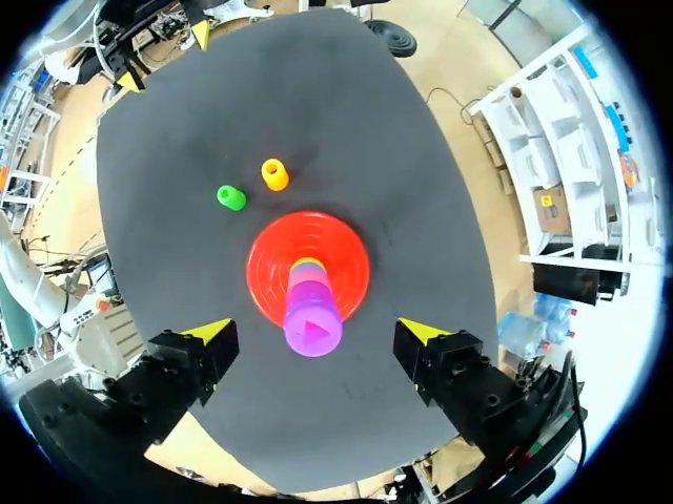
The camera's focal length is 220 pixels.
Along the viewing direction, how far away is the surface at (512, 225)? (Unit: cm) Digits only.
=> 108.2
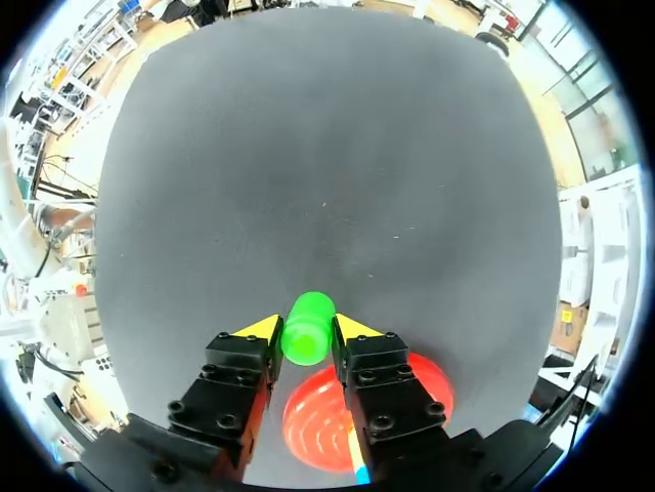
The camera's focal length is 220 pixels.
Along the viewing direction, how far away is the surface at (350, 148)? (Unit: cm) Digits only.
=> 16.3
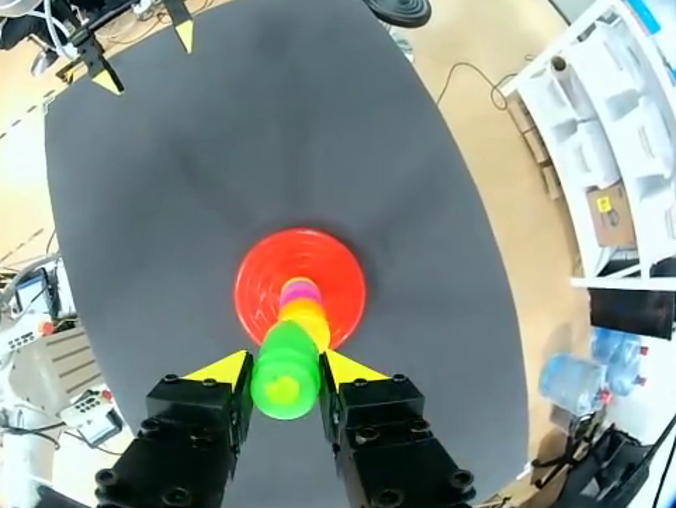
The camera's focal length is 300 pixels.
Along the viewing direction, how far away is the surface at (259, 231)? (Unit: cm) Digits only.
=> 38.6
